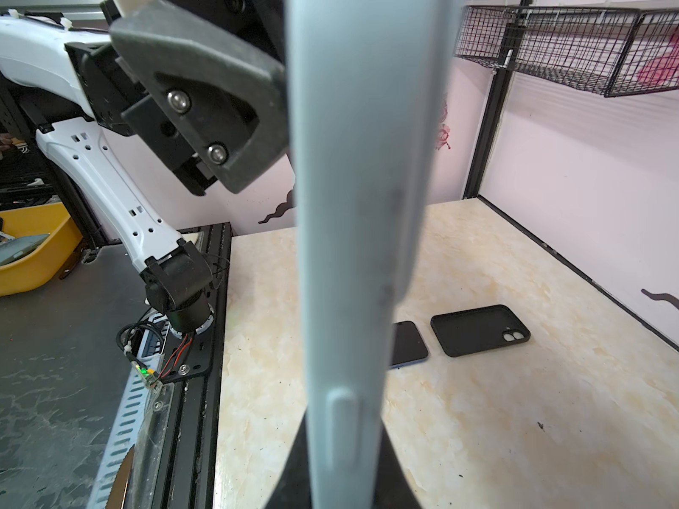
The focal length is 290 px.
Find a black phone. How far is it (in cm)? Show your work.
Pixel: (410, 344)
Edge pixels: (400, 322), (410, 364)
Span in the image = √((410 − 400)² + (364 − 322)²) = 43 px
True span ≈ 6.8 cm
Distance = focal length × true span ÷ span in the image = 290 × 6.8 ÷ 43 = 45.9 cm
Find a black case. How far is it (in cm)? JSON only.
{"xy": [473, 328], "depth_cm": 48.5}
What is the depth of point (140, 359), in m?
0.448
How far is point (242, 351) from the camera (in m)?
0.461
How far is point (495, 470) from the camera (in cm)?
33.5
